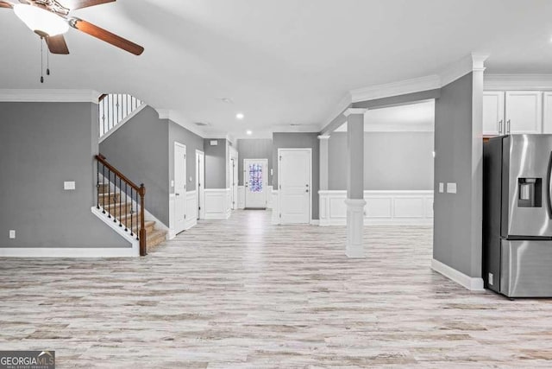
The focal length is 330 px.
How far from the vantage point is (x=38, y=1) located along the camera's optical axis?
2.09m

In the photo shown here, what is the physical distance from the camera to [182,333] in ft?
8.93

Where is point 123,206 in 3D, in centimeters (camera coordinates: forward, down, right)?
(653, 42, -299)

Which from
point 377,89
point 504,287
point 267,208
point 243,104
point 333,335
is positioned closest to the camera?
point 333,335

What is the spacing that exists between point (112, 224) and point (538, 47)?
605 cm

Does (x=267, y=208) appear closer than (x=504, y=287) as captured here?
No

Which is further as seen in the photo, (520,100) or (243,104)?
(243,104)

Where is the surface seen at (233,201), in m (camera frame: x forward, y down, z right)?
(13.42, 0.70, -1.72)

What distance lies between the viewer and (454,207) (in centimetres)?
417

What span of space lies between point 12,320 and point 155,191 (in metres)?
3.97

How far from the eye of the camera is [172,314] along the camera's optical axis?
10.1 feet

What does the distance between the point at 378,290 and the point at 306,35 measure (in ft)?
9.30

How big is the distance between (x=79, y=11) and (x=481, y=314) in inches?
177

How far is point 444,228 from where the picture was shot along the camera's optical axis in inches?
174

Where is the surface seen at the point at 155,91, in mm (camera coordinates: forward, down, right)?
(5277, -1479, -1910)

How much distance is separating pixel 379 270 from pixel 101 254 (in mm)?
4316

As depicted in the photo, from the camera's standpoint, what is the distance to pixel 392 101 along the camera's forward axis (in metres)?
4.98

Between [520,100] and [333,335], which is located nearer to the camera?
[333,335]

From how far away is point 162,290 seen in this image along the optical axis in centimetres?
374

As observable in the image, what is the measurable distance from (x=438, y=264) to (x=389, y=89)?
2.57 meters

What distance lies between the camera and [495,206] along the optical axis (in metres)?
3.68

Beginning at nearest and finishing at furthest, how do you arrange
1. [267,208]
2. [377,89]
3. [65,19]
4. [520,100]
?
[65,19]
[520,100]
[377,89]
[267,208]

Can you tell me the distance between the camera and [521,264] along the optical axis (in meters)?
3.50
